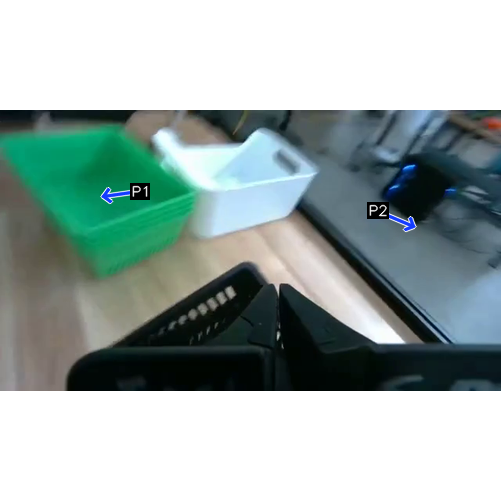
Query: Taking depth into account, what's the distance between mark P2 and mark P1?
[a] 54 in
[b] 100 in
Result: [b] 100 in
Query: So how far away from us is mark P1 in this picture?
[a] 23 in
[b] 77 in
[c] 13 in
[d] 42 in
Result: [c] 13 in
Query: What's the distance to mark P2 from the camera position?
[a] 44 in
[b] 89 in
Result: [b] 89 in
